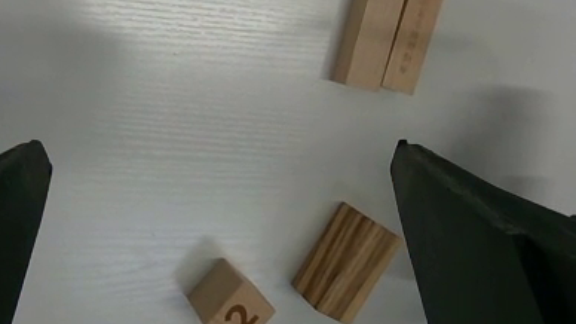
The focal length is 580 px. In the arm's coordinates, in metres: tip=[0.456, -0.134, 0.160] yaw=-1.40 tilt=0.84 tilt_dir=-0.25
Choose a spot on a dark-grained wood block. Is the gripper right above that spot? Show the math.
Dark-grained wood block: pixel (354, 250)
Going straight down, the gripper lands at: (102, 84)
Error right in the image ≈ 0.132 m
Error up in the image ≈ -0.101 m
Image right, in the arm's axes = (cos(yaw), sin(yaw)) = (cos(-1.40), sin(-1.40)) = (0.170, -0.985)
Image up, in the arm's axes = (-sin(yaw), cos(yaw)) = (0.985, 0.170)
Move = error right * image right + error up * image up = 0.132 * (0.170, -0.985) + (-0.101) * (0.985, 0.170) = (-0.077, -0.147) m
New position = tip + move = (0.456, -0.134) + (-0.077, -0.147) = (0.379, -0.281) m
Distance to move = sqrt((-0.077)^2 + (-0.147)^2) = 0.166 m
Lined up (within 0.02 m)? 0.166 >= 0.02, so no
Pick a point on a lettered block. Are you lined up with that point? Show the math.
Lettered block: pixel (229, 303)
Going straight down, the gripper lands at: (102, 84)
Error right in the image ≈ 0.055 m
Error up in the image ≈ -0.115 m
Image right, in the arm's axes = (cos(yaw), sin(yaw)) = (cos(-1.40), sin(-1.40)) = (0.170, -0.985)
Image up, in the arm's axes = (-sin(yaw), cos(yaw)) = (0.985, 0.170)
Move = error right * image right + error up * image up = 0.055 * (0.170, -0.985) + (-0.115) * (0.985, 0.170) = (-0.104, -0.074) m
New position = tip + move = (0.456, -0.134) + (-0.104, -0.074) = (0.352, -0.208) m
Distance to move = sqrt((-0.104)^2 + (-0.074)^2) = 0.128 m
Lined up (within 0.02 m)? 0.128 >= 0.02, so no
